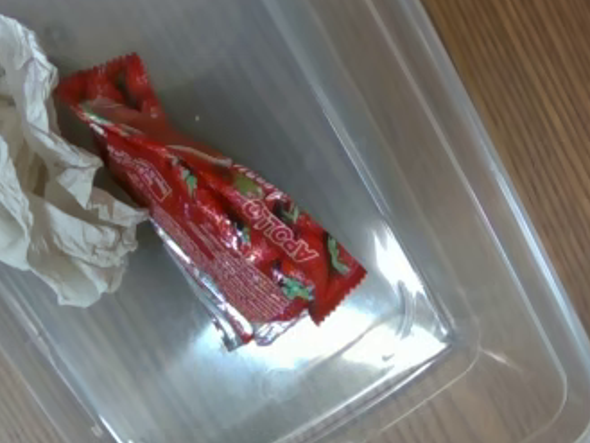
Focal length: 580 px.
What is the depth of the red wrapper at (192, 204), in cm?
22.5
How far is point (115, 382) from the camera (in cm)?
27.7
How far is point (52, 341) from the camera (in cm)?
27.2
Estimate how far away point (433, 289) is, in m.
0.277
